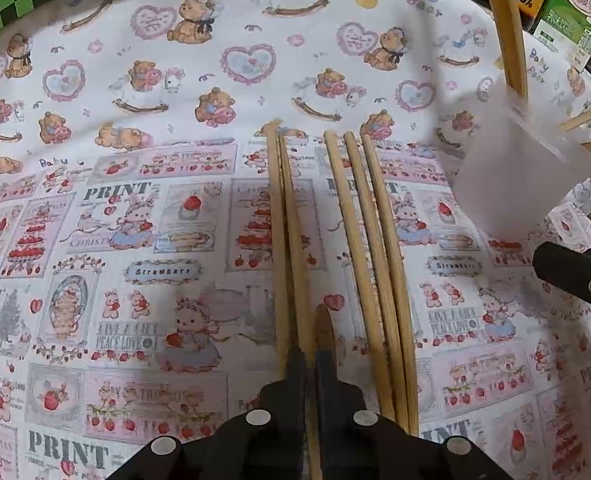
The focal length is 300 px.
**Question:** how far is it the spot at 330,316 to the spot at 446,37
Use inches.
**Answer:** They're about 8.4in apart.

**Question:** Okay, the spot at 220,460 versus the spot at 129,271: which one's closer to the camera?
**Answer:** It looks like the spot at 220,460 is nearer.

**Question:** From where this photo was taken, how far away is the spot at 360,474, in inches?
**Answer:** 2.3in from the camera.

